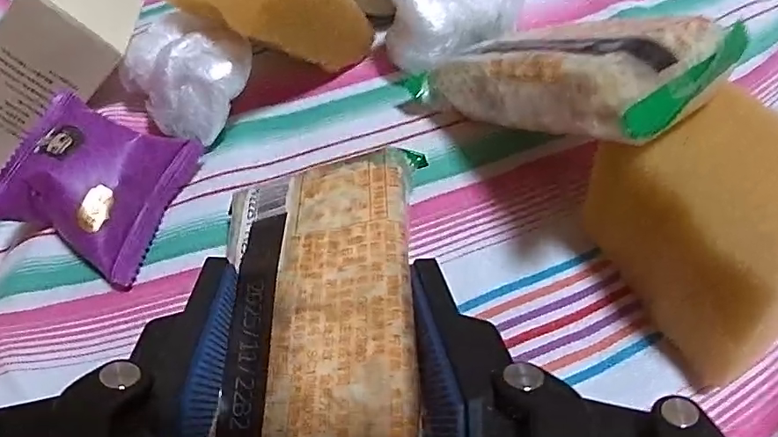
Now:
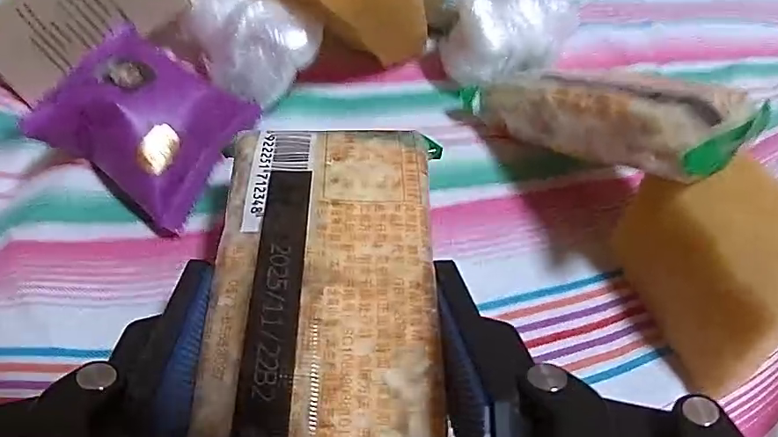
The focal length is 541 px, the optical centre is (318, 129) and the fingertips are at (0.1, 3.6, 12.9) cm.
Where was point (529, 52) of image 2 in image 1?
[476, 22]
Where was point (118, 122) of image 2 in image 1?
[58, 189]
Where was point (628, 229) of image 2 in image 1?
[596, 202]
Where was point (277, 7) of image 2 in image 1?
[202, 41]
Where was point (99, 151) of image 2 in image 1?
[52, 219]
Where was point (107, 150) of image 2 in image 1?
[58, 216]
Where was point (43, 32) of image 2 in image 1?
[2, 113]
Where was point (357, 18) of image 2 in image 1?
[272, 35]
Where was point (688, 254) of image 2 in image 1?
[662, 223]
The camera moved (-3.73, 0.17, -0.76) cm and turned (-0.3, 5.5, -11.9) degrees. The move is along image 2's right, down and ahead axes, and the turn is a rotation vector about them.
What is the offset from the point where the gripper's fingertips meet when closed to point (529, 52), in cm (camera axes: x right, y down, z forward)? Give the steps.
Same point in image 1: (476, 22)
Lens distortion: too large to triangulate
Depth by eye ≈ 20.5 cm
Right of the camera ≈ 8.5 cm
Down from the camera ≈ -3.1 cm
From the fingertips = (right, down, depth) − fingertips = (8.5, -3.1, 20.5) − (0.1, 3.6, 12.9) = (8.4, -6.7, 7.6) cm
Between the fingers? no
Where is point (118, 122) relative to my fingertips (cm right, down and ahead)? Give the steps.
Same point in image 1: (58, 189)
Lens distortion: too large to triangulate
Depth by eye ≈ 15.0 cm
Right of the camera ≈ -5.8 cm
Down from the camera ≈ -0.2 cm
From the fingertips = (right, down, depth) − fingertips = (-5.8, -0.2, 15.0) − (0.1, 3.6, 12.9) = (-5.9, -3.8, 2.1) cm
Between the fingers? no
